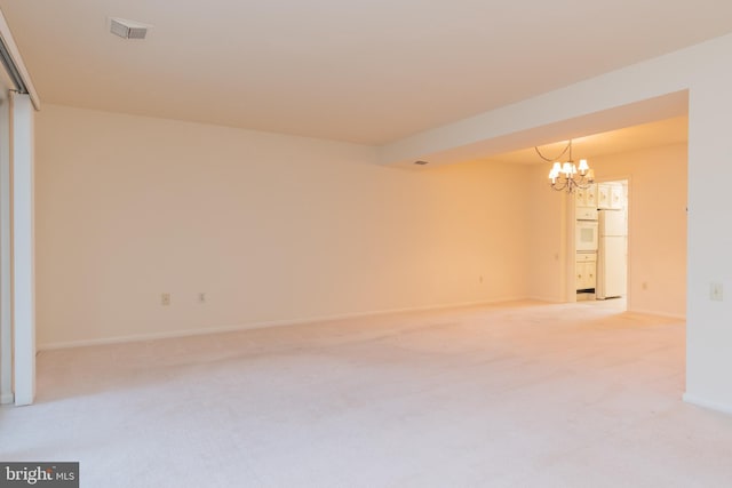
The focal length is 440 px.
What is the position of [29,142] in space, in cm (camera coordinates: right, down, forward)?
(-219, -66, 285)

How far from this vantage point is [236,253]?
5238mm

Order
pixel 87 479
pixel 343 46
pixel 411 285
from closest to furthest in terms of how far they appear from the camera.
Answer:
pixel 87 479
pixel 343 46
pixel 411 285

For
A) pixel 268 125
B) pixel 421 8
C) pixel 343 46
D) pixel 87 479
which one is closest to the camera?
pixel 87 479

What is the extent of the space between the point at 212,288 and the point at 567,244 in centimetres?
570

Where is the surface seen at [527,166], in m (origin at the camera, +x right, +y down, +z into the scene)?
(2.91, -1.40, 7.86)

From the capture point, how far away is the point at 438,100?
4.10 meters

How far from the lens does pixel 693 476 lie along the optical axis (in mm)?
2037

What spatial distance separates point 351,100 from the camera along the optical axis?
162 inches

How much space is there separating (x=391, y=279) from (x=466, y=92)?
315 cm

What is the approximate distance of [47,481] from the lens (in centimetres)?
204

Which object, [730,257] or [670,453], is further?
[730,257]

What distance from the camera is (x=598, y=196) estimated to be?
7895 mm

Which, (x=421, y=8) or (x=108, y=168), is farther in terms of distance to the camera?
(x=108, y=168)

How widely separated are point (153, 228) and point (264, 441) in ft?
10.6

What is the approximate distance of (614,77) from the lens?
134 inches

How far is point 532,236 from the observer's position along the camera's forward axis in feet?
25.7

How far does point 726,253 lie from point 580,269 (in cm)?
508

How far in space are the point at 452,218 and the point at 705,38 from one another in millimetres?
4293

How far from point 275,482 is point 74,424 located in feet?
4.76

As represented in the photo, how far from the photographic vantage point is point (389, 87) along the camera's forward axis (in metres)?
3.76

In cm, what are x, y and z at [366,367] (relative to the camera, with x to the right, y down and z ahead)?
(0, 105, 372)

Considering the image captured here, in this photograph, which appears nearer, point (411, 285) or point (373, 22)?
point (373, 22)
